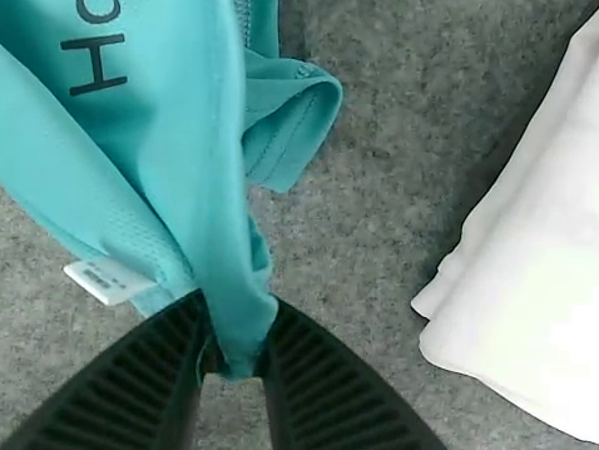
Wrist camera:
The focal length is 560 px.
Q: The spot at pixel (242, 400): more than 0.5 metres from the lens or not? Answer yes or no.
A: No
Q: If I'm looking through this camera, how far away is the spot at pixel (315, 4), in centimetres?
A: Its depth is about 21.7 centimetres.
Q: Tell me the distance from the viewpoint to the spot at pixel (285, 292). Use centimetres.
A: It's 24.6 centimetres away.
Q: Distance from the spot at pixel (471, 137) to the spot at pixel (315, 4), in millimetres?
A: About 84 millimetres.
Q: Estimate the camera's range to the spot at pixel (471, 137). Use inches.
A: Approximately 9.4 inches.
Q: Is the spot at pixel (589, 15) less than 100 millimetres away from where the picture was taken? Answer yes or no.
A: No
